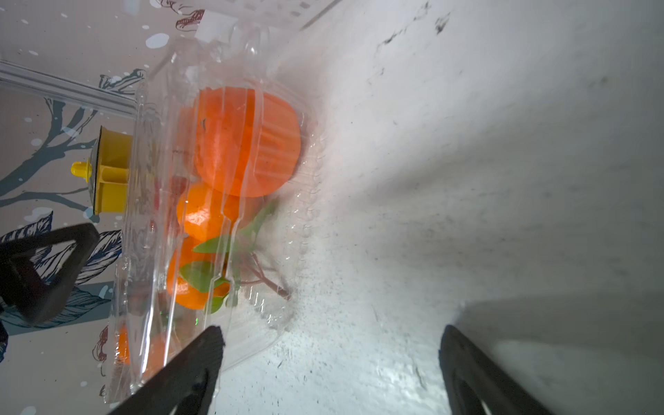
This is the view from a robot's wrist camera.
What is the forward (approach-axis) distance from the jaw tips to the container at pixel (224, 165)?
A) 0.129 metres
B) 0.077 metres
B
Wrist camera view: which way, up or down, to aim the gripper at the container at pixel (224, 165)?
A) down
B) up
B
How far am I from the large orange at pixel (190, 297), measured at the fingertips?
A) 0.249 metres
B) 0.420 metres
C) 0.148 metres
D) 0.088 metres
C
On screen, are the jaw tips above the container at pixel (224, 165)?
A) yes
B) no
B
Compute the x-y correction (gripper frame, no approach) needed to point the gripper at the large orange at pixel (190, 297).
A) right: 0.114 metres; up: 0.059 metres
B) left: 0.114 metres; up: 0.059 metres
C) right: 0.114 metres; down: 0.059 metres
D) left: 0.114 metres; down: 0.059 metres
D
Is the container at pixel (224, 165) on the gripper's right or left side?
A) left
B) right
A
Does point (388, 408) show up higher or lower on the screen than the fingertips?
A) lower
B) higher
A
